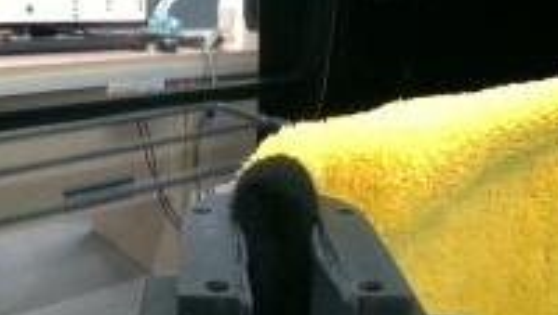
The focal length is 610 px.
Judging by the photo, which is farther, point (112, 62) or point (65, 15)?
point (65, 15)

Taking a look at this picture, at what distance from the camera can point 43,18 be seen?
1704 mm

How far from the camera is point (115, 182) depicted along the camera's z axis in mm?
1627

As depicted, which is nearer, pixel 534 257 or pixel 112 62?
pixel 534 257

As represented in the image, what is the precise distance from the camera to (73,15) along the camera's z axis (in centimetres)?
175.3

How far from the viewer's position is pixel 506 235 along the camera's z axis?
17.4 cm

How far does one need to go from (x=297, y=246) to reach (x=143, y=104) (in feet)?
3.928

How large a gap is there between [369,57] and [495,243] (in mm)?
1468

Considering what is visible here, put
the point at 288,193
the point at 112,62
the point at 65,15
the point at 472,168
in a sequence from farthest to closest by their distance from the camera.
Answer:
the point at 65,15 → the point at 112,62 → the point at 472,168 → the point at 288,193

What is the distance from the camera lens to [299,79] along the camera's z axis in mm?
1545

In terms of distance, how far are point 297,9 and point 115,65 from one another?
0.471 meters

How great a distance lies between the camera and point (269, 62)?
1.551m

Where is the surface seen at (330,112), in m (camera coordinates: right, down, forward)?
(0.124, -0.110, 1.578)

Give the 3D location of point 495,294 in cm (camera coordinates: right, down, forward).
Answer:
(6.0, 3.9, 17.5)

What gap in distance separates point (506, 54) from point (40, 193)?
114.1 cm

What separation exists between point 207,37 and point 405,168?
1.872 m

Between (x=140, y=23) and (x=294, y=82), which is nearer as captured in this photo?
(x=294, y=82)

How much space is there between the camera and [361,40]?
1.593 metres

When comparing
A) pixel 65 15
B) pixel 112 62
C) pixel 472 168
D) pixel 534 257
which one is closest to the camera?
pixel 472 168

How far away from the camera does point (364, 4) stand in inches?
61.73

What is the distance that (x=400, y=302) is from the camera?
0.068 m

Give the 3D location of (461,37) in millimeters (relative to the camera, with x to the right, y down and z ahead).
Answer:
(408, -269, 1464)

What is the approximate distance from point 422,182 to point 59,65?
1.437 meters
